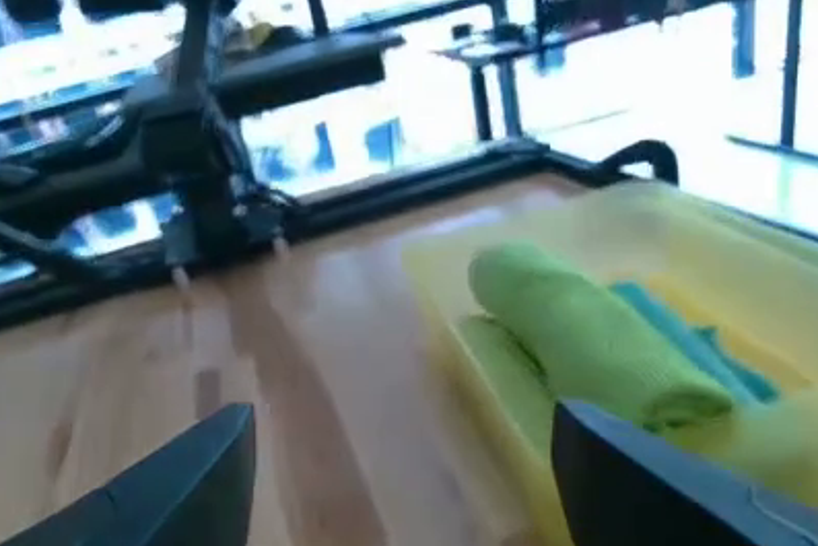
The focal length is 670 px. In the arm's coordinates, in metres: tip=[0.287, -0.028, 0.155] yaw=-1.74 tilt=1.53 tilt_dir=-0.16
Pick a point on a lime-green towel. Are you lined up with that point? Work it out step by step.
Lime-green towel: at (612, 365)
Where the gripper would land if lowered vertically: below the picture
Gap right in the picture ≈ 0.084 m
Gap up in the picture ≈ 0.152 m
Picture right, in the arm's axes = (cos(yaw), sin(yaw)) = (cos(-1.74), sin(-1.74)) = (-0.168, -0.986)
Picture up, in the arm's axes = (-sin(yaw), cos(yaw)) = (0.986, -0.168)
Move = gap right × picture right + gap up × picture up = 0.084 × (-0.168, -0.986) + 0.152 × (0.986, -0.168) = (0.136, -0.108) m
New position = tip + move = (0.287, -0.028) + (0.136, -0.108) = (0.423, -0.136) m
Distance to move = √(0.136² + (-0.108)²) = 0.174 m
Lined up (within 0.02 m)? 0.174 ≥ 0.02, so no
